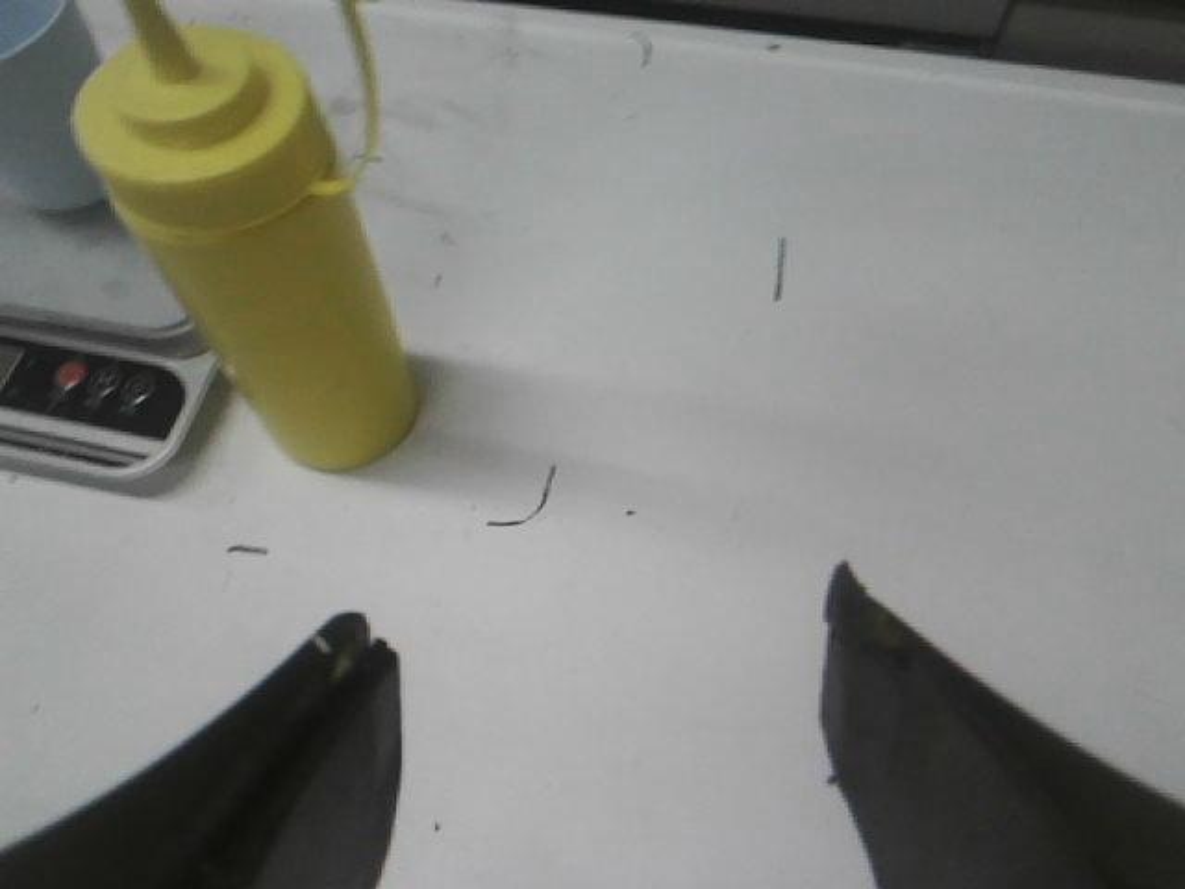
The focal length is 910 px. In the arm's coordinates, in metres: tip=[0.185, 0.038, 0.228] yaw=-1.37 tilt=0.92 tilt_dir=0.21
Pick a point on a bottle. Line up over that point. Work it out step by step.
Bottle: pixel (269, 260)
Spot straight below the gripper: (617, 874)
Offset right in the picture ≈ -0.093 m
Offset up in the picture ≈ 0.141 m
Picture right, in the arm's axes = (cos(yaw), sin(yaw)) = (cos(-1.37), sin(-1.37)) = (0.199, -0.980)
Picture up, in the arm's axes = (-sin(yaw), cos(yaw)) = (0.980, 0.199)
Move = offset right × picture right + offset up × picture up = -0.093 × (0.199, -0.980) + 0.141 × (0.980, 0.199) = (0.120, 0.119) m
Goal = tip + move = (0.185, 0.038) + (0.120, 0.119) = (0.305, 0.157) m
Distance to move = √(0.120² + 0.119²) = 0.169 m
Lined up before moving (within 0.02 m)? 0.169 ≥ 0.02, so no
